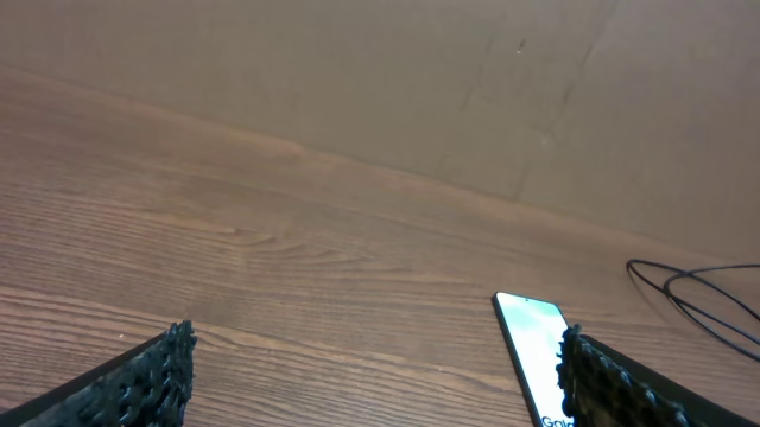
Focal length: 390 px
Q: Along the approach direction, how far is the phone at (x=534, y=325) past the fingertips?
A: 0.221 m.
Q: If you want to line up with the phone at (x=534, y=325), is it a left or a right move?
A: Right.
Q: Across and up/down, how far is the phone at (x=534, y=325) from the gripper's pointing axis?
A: 0.152 m right, 0.192 m down.
